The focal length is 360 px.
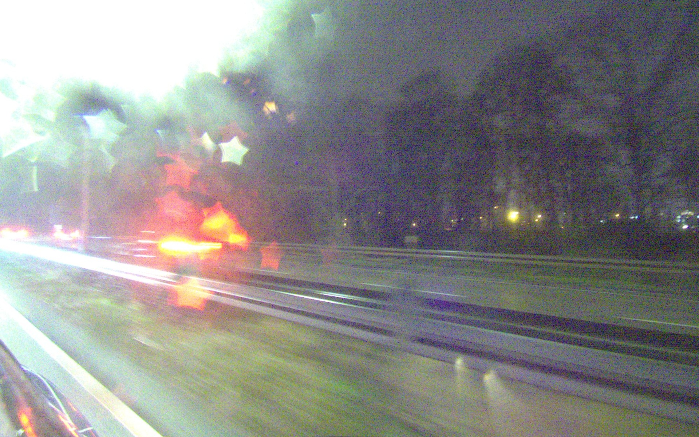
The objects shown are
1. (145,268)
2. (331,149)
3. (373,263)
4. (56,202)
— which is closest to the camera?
(145,268)

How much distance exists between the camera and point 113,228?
49878 millimetres

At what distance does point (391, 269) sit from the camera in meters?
14.1

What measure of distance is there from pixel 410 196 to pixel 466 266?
17.4m

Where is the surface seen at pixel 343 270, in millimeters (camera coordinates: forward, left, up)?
(13818, 10, -1959)

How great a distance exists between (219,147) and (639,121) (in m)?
52.8

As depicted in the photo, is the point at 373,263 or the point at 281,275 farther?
the point at 373,263

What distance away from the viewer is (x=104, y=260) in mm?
7706

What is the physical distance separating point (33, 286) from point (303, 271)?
24.6ft

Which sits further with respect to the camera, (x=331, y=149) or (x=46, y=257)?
(x=331, y=149)

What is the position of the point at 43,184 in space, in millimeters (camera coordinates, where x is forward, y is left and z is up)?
(78645, 65192, 6809)

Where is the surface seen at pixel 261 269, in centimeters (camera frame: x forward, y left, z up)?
(1366, 312, -190)

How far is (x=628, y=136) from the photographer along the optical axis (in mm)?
25791

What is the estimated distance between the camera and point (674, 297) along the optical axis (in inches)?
340

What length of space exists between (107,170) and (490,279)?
71.8m

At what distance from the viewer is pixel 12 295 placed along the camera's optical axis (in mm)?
7796

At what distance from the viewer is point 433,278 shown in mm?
11582

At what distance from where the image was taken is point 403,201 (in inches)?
1288

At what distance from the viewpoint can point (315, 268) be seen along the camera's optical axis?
569 inches

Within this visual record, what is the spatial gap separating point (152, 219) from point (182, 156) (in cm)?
2131

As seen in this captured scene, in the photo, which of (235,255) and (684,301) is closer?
(684,301)

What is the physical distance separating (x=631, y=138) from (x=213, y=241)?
2881 cm

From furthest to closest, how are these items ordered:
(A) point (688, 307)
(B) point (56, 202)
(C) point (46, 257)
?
(B) point (56, 202)
(C) point (46, 257)
(A) point (688, 307)
